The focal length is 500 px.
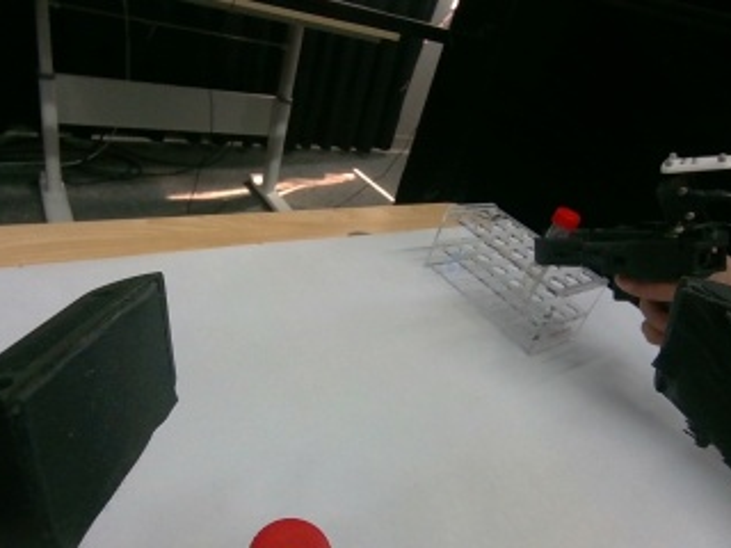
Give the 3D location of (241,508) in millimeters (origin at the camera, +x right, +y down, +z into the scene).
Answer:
(-67, 125, 264)

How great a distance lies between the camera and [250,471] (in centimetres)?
28.4

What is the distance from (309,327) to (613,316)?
1.217ft

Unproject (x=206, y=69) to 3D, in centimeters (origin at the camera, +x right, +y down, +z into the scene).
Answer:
(-62.7, -80.7, 195.7)

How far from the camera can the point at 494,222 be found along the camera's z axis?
523mm

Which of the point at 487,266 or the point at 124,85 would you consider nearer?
the point at 487,266

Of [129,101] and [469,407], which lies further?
[129,101]

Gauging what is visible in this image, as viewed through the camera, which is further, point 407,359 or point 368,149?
point 368,149

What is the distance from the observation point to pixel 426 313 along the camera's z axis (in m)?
0.470

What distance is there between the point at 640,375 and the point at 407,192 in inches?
52.80

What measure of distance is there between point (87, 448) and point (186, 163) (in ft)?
7.111

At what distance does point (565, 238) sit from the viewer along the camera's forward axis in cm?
42.2

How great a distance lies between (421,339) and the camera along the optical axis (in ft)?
1.428

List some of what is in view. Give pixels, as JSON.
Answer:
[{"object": "clear rack", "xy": [512, 275]}]

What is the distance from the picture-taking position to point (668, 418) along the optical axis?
431 mm

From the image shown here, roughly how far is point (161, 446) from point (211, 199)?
1.683 m

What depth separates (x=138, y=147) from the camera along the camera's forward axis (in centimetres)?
206.0

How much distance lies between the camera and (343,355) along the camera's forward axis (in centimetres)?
39.1
